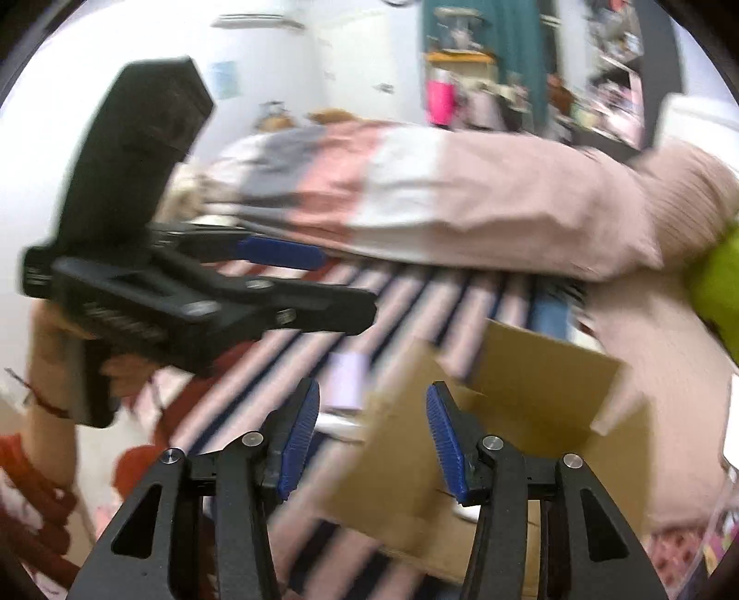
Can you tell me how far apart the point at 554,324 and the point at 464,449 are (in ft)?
1.474

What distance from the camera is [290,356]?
17.09 inches

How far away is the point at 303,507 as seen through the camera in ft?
0.862

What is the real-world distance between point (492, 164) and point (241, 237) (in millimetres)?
505

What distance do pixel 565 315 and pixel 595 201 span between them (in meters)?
0.210

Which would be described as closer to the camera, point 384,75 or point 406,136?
point 406,136

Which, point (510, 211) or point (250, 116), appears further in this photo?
point (250, 116)

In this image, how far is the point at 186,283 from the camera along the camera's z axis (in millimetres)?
92

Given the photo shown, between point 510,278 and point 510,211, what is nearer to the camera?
point 510,211

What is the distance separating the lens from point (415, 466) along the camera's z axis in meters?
0.185

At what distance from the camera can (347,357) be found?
1.385 feet

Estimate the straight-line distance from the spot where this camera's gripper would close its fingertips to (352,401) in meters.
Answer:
0.232

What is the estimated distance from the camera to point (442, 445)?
0.276ft

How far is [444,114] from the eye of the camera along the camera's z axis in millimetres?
1980

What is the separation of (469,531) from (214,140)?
282.3cm

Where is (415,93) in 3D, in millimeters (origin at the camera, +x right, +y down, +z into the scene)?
(474, -2271, 2227)

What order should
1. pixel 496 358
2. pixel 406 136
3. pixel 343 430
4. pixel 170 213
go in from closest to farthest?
pixel 496 358
pixel 343 430
pixel 406 136
pixel 170 213

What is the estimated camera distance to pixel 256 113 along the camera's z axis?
2.093 meters

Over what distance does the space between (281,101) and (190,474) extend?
3.267m

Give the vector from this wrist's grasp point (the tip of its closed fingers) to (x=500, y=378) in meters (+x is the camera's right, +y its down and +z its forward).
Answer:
(0.113, 0.018, 0.096)

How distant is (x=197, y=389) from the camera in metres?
0.393

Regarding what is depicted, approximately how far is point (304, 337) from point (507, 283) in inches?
15.50

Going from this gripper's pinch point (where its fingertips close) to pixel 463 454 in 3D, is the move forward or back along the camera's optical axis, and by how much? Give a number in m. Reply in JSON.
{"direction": "back", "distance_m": 0.057}

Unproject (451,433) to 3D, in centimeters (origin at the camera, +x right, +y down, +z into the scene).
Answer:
(2.6, 3.7, 8.1)

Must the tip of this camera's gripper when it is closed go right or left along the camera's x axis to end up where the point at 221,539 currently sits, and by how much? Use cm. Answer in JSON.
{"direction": "left", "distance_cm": 3.3}

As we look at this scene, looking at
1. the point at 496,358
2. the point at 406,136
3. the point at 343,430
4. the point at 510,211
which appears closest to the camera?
the point at 496,358

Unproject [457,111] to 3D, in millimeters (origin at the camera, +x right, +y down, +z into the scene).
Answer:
(779, -1785, 1941)
